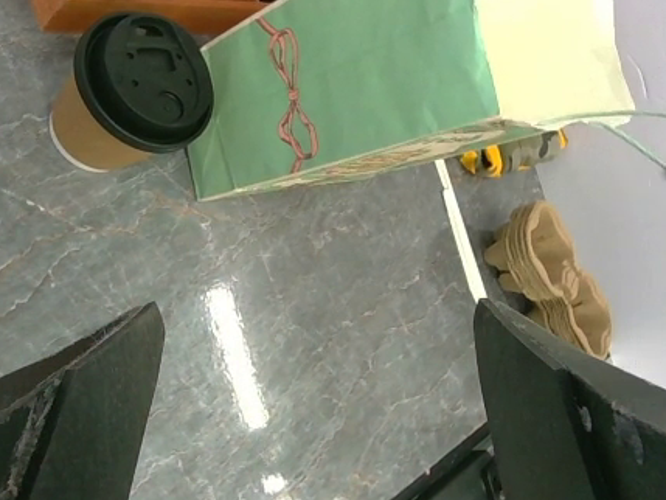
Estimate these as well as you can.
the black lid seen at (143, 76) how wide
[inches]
~3.2 inches

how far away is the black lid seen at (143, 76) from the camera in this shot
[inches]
~14.0 inches

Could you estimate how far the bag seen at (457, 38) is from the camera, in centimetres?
~30.6 centimetres

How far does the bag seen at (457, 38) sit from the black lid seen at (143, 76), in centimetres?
~18.0 centimetres

